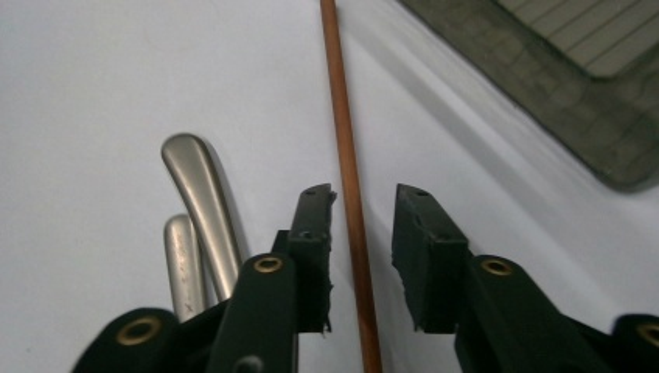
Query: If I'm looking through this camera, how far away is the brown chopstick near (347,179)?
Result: roughly 13.1 centimetres
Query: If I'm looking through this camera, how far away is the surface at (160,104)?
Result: roughly 15.4 centimetres
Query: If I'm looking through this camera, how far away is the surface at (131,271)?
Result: roughly 12.7 centimetres
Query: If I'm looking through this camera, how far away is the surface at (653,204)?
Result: roughly 12.2 centimetres
